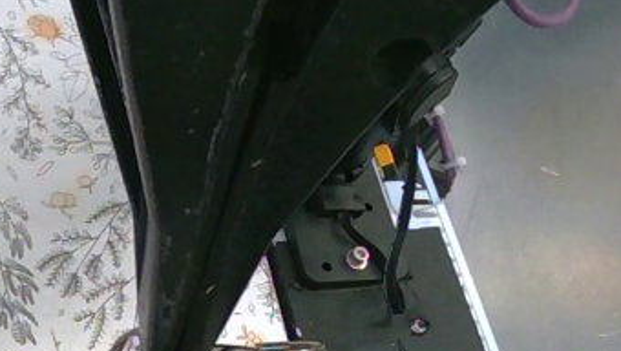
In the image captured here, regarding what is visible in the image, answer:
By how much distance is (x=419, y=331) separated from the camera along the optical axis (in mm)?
459

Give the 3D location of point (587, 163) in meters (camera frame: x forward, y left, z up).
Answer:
(0.612, -0.202, 0.006)

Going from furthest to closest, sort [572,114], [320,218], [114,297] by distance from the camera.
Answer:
[572,114] → [320,218] → [114,297]

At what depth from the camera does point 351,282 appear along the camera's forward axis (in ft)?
1.500

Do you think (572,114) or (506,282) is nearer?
(506,282)

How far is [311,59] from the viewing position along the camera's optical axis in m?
0.097

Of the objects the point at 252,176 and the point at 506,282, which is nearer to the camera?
the point at 252,176

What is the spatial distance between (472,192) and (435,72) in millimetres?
167

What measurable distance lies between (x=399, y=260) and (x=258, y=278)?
89 mm

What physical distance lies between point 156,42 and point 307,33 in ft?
0.058

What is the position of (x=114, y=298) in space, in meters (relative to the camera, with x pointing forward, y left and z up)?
(0.403, 0.104, -0.065)

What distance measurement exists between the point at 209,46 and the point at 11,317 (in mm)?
325

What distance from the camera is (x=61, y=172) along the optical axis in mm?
436

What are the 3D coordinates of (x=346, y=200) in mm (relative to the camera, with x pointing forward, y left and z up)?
(483, -20, -16)

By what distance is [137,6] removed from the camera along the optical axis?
3.42 inches

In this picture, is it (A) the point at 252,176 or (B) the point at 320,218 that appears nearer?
(A) the point at 252,176

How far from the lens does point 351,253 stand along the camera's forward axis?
46.5 centimetres

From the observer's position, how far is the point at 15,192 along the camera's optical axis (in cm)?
41.7

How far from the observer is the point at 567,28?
2.312 ft

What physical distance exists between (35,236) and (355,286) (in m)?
0.184

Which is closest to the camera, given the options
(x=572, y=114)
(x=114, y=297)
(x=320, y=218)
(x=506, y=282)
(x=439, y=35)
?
(x=439, y=35)

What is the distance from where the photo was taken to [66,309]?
38.9cm

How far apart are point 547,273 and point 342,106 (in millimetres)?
458
